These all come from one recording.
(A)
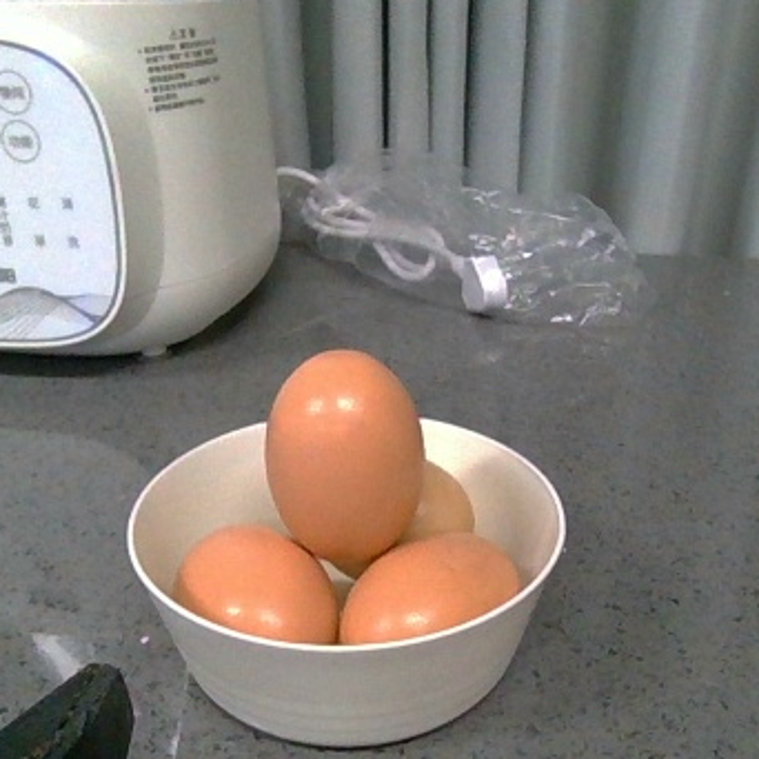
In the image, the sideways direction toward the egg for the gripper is left.
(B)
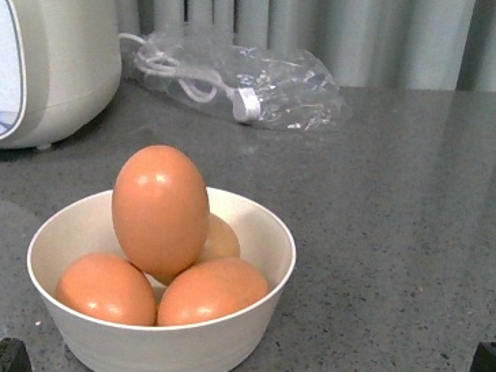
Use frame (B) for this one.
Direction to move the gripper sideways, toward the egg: left.
